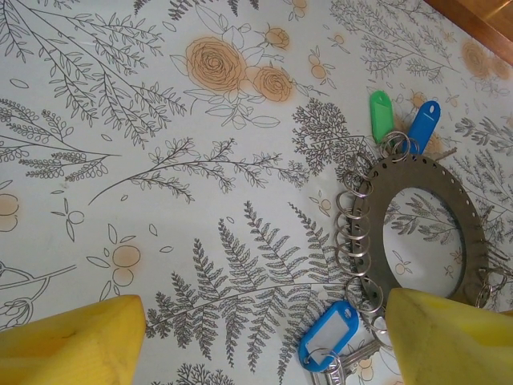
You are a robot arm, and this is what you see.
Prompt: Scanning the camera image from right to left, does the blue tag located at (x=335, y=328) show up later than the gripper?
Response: no

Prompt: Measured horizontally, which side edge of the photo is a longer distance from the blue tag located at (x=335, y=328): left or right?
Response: left

